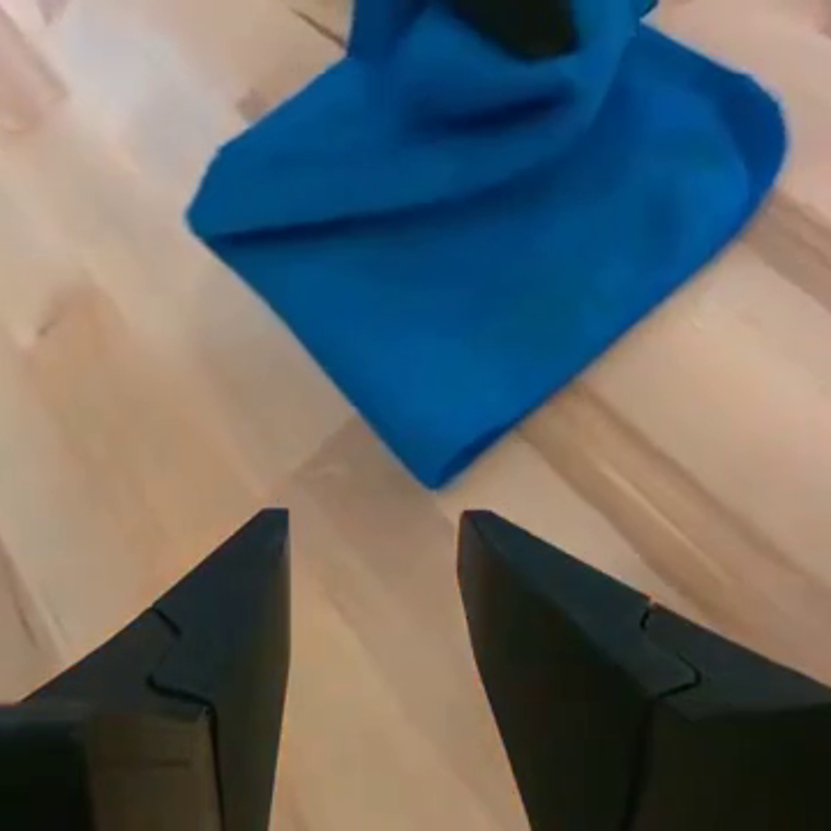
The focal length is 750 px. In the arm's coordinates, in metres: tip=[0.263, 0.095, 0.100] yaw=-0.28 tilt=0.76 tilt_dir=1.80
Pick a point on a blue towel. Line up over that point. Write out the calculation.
Blue towel: at (476, 199)
Spot straight below the gripper: (536, 585)
Offset right in the picture ≈ -0.009 m
Offset up in the picture ≈ 0.122 m
Picture right, in the arm's axes = (cos(yaw), sin(yaw)) = (cos(-0.28), sin(-0.28)) = (0.961, -0.276)
Picture up, in the arm's axes = (-sin(yaw), cos(yaw)) = (0.276, 0.961)
Move = offset right * picture right + offset up * picture up = -0.009 * (0.961, -0.276) + 0.122 * (0.276, 0.961) = (0.025, 0.120) m
Goal = tip + move = (0.263, 0.095) + (0.025, 0.120) = (0.288, 0.215) m
Distance to move = sqrt(0.025^2 + 0.120^2) = 0.123 m
Lined up to begin with (within 0.02 m)? 0.123 >= 0.02, so no
